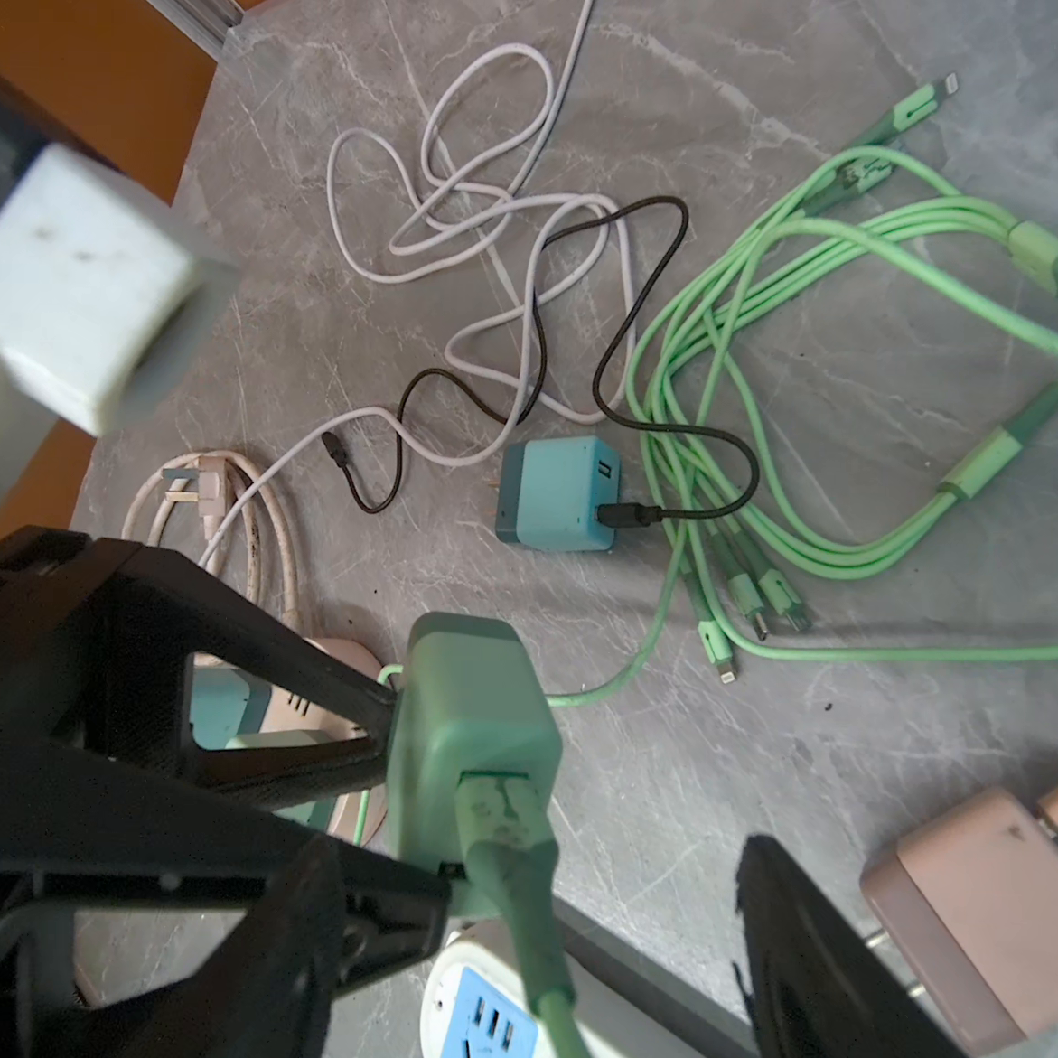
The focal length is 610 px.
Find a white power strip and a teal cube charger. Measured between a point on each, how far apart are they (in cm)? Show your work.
White power strip: at (478, 1024), depth: about 21.1 cm
Teal cube charger: at (562, 474), depth: about 24.0 cm
Difference in the image plane: about 18.2 cm
Depth difference = 24.0 - 21.1 = 2.9 cm
Total distance = sqrt(difference in the image plane^2 + depth difference^2) = sqrt(18.2^2 + 2.9^2) = 18.4 cm
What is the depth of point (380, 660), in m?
0.309
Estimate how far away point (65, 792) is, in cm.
8.3
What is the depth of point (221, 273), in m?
0.094
